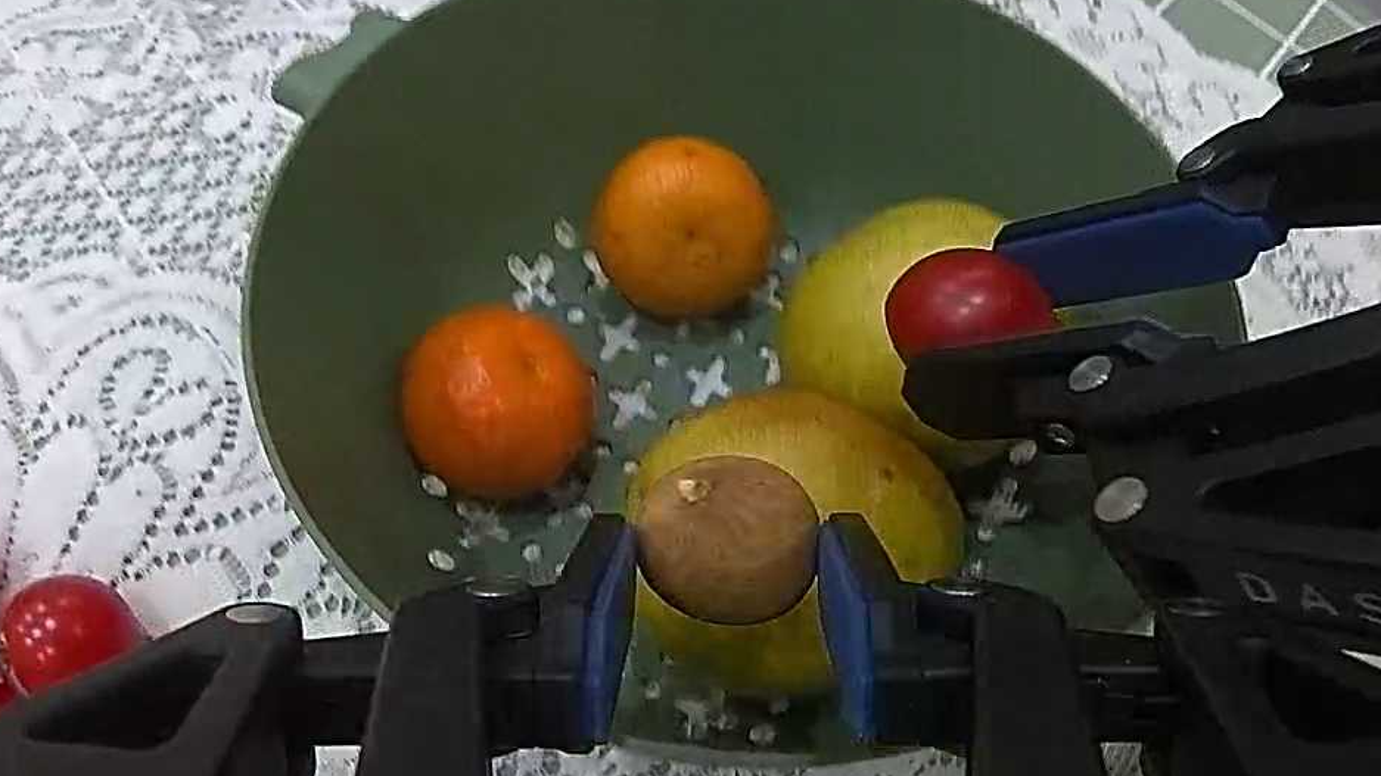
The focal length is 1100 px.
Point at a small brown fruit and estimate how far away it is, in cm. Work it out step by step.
Location: (728, 523)
Edge pixels: (720, 625), (732, 457)
Size in pixels = √((732 − 720)² + (625 − 457)²) = 168 px
Real size ≈ 2.4 cm
Depth = focal length × real size / size in pixels = 1100 × 2.4 / 168 = 15.7 cm
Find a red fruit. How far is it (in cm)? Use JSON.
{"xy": [65, 623], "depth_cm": 19.5}
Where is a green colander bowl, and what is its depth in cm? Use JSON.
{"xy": [450, 158], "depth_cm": 25.0}
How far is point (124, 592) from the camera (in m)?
0.224
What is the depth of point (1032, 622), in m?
0.098
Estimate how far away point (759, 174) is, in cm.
29.9
